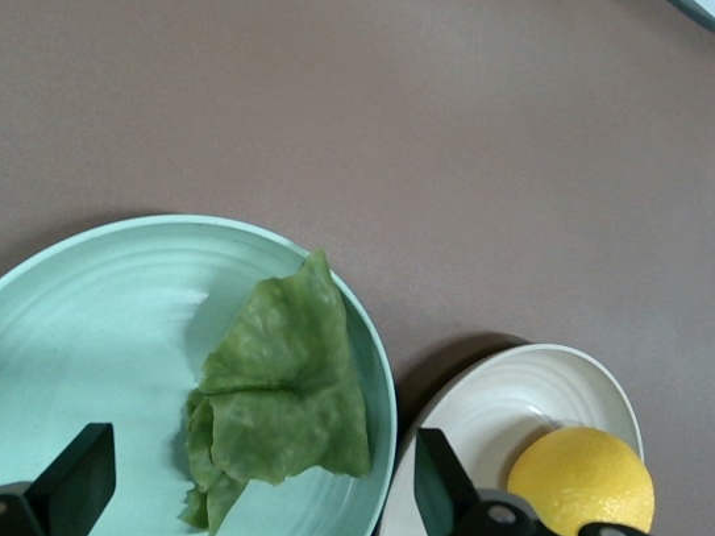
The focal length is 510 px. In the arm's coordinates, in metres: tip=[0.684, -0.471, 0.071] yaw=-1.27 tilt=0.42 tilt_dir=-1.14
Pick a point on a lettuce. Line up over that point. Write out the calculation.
Lettuce: at (274, 411)
Going straight down, the gripper lands at: (221, 404)
Error right in the image ~ 0.022 m
Error up in the image ~ -0.005 m
Image right, in the arm's axes = (cos(yaw), sin(yaw)) = (cos(-1.27), sin(-1.27)) = (0.296, -0.955)
Image up, in the arm's axes = (-sin(yaw), cos(yaw)) = (0.955, 0.296)
Move = error right * image right + error up * image up = 0.022 * (0.296, -0.955) + (-0.005) * (0.955, 0.296) = (0.002, -0.022) m
Target = tip + move = (0.684, -0.471) + (0.002, -0.022) = (0.686, -0.493) m
Distance to move = sqrt(0.002**2 + (-0.022)**2) = 0.022 m
Already lined up (within 0.02 m)? 0.022 >= 0.02, so no
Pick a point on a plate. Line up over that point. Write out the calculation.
Plate: at (102, 328)
Going straight down, the gripper lands at: (221, 404)
Error right in the image ~ -0.046 m
Error up in the image ~ 0.035 m
Image right, in the arm's axes = (cos(yaw), sin(yaw)) = (cos(-1.27), sin(-1.27)) = (0.296, -0.955)
Image up, in the arm's axes = (-sin(yaw), cos(yaw)) = (0.955, 0.296)
Move = error right * image right + error up * image up = -0.046 * (0.296, -0.955) + 0.035 * (0.955, 0.296) = (0.020, 0.054) m
Target = tip + move = (0.684, -0.471) + (0.020, 0.054) = (0.704, -0.417) m
Distance to move = sqrt(0.020**2 + 0.054**2) = 0.058 m
Already lined up (within 0.02 m)? 0.058 >= 0.02, so no
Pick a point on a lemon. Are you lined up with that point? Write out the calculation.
Lemon: at (578, 476)
Going straight down, the gripper lands at: (221, 404)
Error right in the image ~ 0.170 m
Error up in the image ~ -0.052 m
Image right, in the arm's axes = (cos(yaw), sin(yaw)) = (cos(-1.27), sin(-1.27)) = (0.296, -0.955)
Image up, in the arm's axes = (-sin(yaw), cos(yaw)) = (0.955, 0.296)
Move = error right * image right + error up * image up = 0.170 * (0.296, -0.955) + (-0.052) * (0.955, 0.296) = (0.001, -0.178) m
Target = tip + move = (0.684, -0.471) + (0.001, -0.178) = (0.685, -0.649) m
Distance to move = sqrt(0.001**2 + (-0.178)**2) = 0.178 m
Lined up (within 0.02 m)? 0.178 >= 0.02, so no
